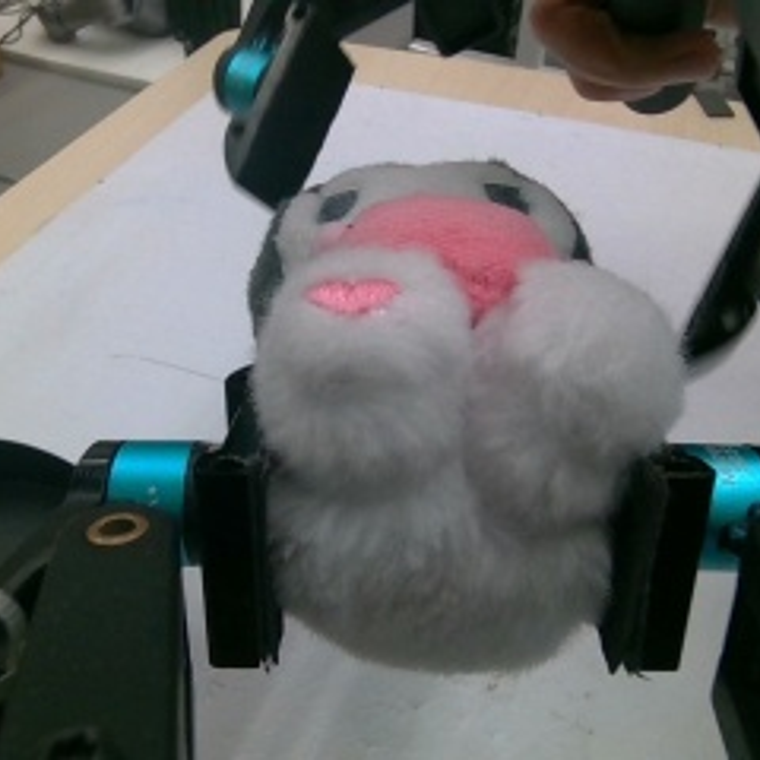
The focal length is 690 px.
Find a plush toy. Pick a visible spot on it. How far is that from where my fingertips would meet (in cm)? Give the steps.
Where the fingertips would meet: pixel (413, 425), depth: about 11.4 cm
Plush toy: pixel (444, 429), depth: about 6.7 cm
Ahead = object depth - fingertip depth = 6.7 - 11.4 = -4.7 cm
Right of the fingertips: about -0.1 cm
Down from the fingertips: about -0.3 cm
Total distance = sqrt(ahead^2 + right^2 + down^2) = sqrt((-4.7)^2 + (-0.1)^2 + (-0.3)^2) = 4.7 cm
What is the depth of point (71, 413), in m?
0.328
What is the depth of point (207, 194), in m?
0.451
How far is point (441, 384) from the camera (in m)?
0.067
